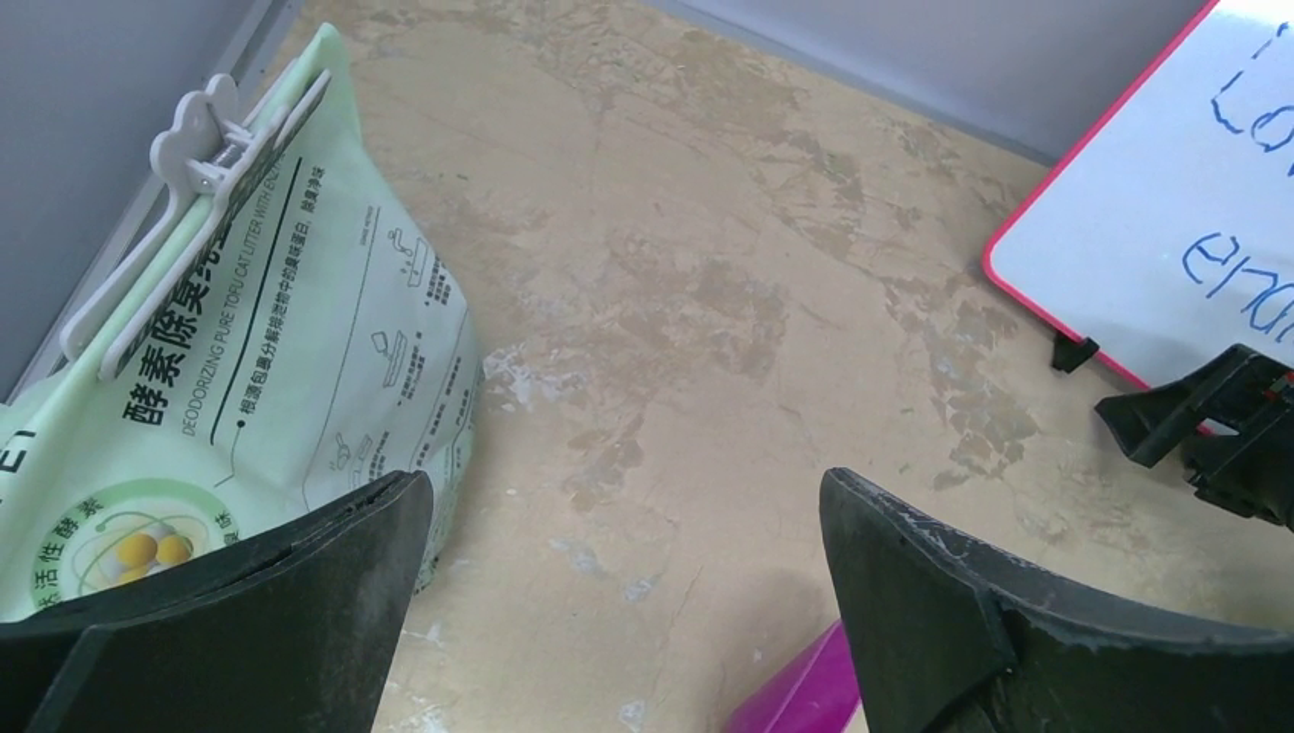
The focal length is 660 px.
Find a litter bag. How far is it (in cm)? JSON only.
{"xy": [267, 382], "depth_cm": 22.8}
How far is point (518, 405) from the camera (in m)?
0.416
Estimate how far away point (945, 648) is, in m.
0.086
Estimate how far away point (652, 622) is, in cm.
39.8
